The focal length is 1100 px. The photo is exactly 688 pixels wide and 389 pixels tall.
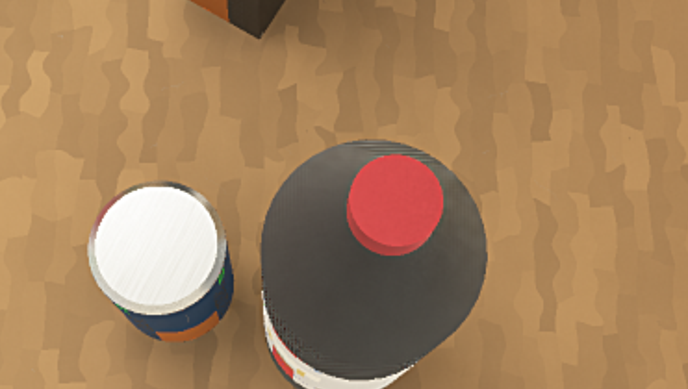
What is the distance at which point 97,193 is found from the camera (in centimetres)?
66.2

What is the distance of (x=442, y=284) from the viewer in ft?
1.30

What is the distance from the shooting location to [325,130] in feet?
2.23

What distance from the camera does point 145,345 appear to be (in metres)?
0.64

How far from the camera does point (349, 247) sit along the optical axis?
0.37 meters

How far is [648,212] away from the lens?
68.0cm

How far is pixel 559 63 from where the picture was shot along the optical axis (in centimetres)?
70.1

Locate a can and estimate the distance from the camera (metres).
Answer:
(164,260), 0.532 metres

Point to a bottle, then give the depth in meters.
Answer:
(368, 267), 0.375 meters

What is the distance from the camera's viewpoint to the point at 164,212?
53.8 cm
